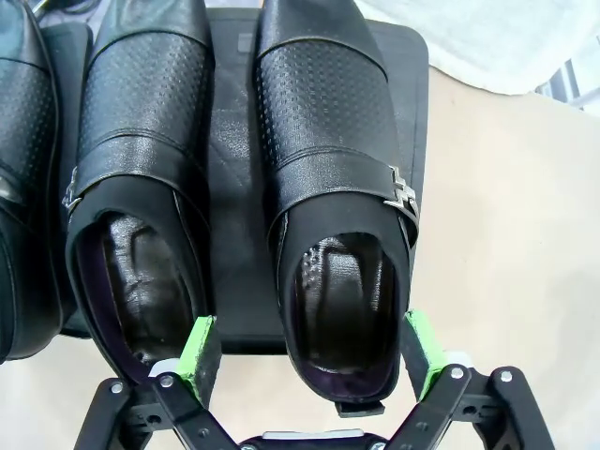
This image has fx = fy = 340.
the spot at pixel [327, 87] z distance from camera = 6.1 inches
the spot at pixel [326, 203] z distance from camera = 5.3 inches
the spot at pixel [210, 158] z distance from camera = 8.6 inches
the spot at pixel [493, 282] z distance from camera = 13.3 inches
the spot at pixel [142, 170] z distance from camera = 5.1 inches
